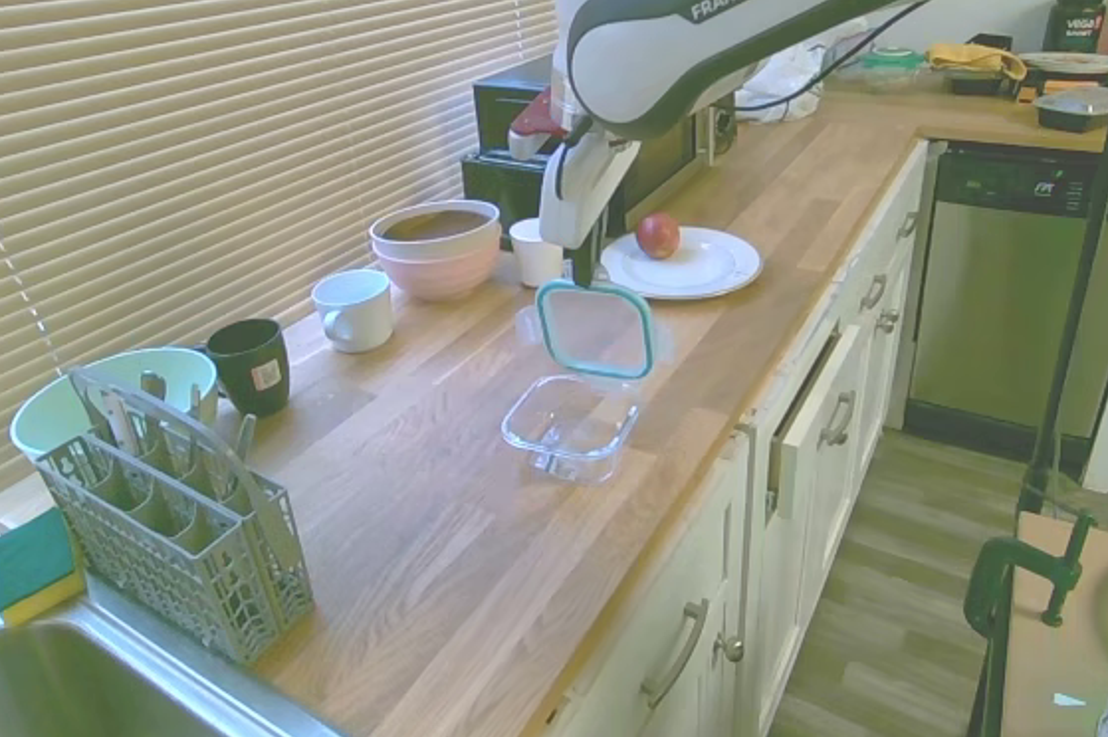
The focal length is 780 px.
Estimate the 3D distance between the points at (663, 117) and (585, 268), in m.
0.285
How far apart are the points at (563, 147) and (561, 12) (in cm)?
10.5
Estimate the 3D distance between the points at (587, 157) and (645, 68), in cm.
15.1
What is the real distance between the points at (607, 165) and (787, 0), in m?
0.279
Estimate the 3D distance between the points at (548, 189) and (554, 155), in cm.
2.8
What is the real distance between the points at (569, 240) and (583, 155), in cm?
7.0
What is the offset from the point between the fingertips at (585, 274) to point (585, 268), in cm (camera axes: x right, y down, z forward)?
0.0, -0.6, -1.8
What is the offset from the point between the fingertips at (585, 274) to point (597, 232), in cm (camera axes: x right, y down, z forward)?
1.1, -3.9, -4.5
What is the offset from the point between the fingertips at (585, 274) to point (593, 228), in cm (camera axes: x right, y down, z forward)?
0.7, -4.2, -6.0
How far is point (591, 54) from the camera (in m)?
0.498
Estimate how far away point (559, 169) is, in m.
0.604
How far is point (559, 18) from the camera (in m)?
0.612
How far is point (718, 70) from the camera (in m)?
0.467
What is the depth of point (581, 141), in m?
0.636
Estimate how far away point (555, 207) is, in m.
0.629
